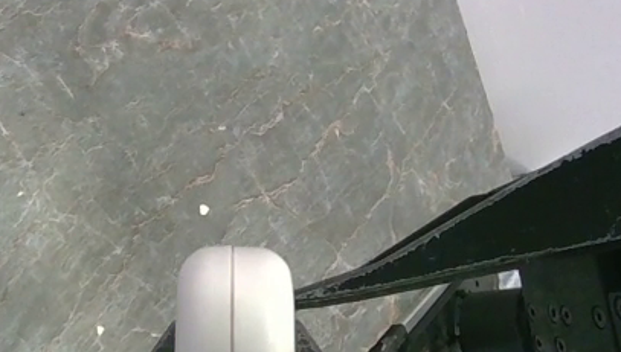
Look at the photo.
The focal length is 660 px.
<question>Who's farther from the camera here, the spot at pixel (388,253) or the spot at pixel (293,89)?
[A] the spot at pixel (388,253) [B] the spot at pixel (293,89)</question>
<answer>[B] the spot at pixel (293,89)</answer>
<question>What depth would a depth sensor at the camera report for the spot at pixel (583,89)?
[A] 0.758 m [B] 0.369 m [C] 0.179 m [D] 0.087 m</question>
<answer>[A] 0.758 m</answer>
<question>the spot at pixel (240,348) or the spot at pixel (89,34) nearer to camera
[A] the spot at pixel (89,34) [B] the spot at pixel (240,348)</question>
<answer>[B] the spot at pixel (240,348)</answer>
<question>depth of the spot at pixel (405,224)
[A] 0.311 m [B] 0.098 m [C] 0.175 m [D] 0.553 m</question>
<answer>[D] 0.553 m</answer>
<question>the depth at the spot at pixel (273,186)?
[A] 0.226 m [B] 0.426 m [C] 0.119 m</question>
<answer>[B] 0.426 m</answer>
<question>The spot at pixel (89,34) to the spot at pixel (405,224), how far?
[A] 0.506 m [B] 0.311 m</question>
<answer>[B] 0.311 m</answer>
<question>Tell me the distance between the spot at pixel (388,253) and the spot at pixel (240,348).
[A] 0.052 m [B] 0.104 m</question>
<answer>[B] 0.104 m</answer>
